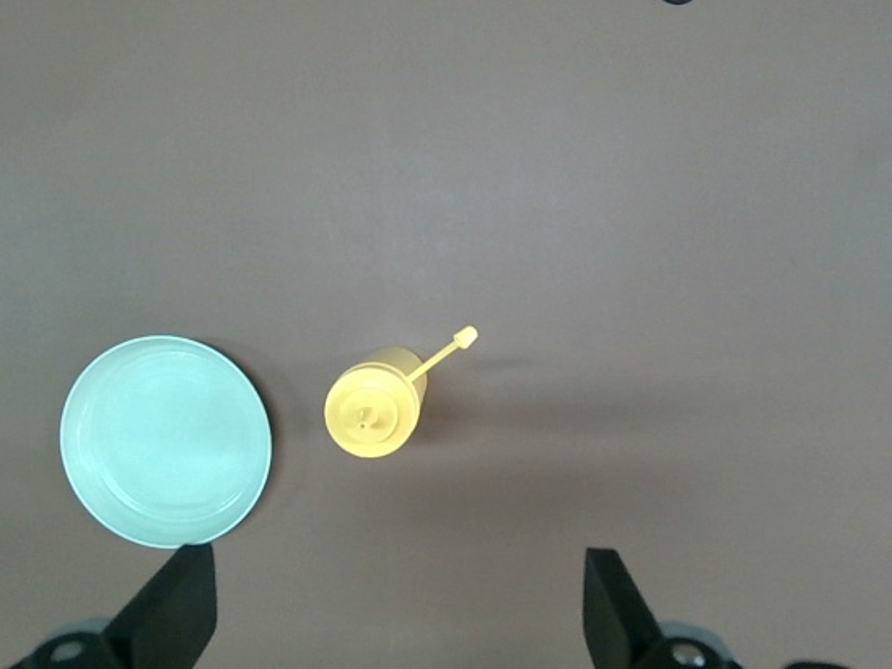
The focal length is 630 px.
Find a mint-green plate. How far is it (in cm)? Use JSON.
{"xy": [166, 441], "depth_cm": 59.4}
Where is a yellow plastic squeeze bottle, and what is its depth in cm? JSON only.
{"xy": [371, 412], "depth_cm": 41.3}
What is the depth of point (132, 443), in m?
0.595
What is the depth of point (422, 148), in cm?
57.1
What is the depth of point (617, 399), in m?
0.577
